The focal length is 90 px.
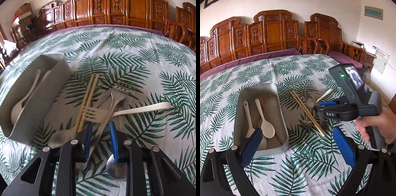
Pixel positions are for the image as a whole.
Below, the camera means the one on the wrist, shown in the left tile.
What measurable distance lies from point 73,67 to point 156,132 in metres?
0.23

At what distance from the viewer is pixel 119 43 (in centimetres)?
27.4

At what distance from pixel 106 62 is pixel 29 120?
0.20m

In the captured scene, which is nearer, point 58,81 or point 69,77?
point 58,81

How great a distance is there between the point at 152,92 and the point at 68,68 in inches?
7.18

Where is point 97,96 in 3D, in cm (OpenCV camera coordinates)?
(0.0, -0.3, 16.7)

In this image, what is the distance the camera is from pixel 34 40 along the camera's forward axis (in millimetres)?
1113

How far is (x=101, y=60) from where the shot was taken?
0.731 feet

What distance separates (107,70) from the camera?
20.1 cm

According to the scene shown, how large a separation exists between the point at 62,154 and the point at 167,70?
26.8 centimetres

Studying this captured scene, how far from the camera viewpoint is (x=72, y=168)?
0.156 feet

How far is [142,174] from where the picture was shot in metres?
0.04

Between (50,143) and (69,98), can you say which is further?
(69,98)

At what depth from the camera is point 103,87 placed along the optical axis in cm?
17.6

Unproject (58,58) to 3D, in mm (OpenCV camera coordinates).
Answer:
(-93, -93, 193)

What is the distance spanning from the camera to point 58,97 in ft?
0.59

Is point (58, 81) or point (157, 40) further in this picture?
point (157, 40)
